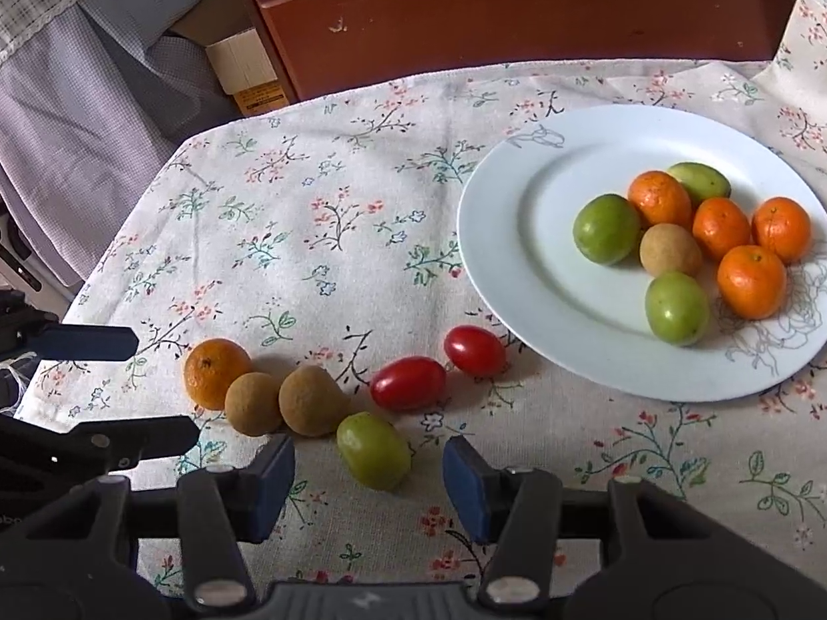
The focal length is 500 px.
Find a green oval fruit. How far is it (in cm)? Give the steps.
Pixel: (374, 450)
Opposite edges: (342, 421), (402, 481)
Apparent size = √((402 - 342)² + (481 - 421)²) = 85 px
Actual size ≈ 3.1 cm
Distance = focal length × actual size / apparent size = 500 × 3.1 / 85 = 18.2 cm
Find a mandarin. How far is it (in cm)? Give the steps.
Pixel: (214, 372)
Opposite edges: (191, 400), (235, 343)
Apparent size = √((235 - 191)² + (400 - 343)²) = 72 px
Actual size ≈ 3.4 cm
Distance = focal length × actual size / apparent size = 500 × 3.4 / 72 = 23.6 cm
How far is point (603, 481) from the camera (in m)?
0.158
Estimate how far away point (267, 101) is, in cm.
55.8
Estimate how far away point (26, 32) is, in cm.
39.7
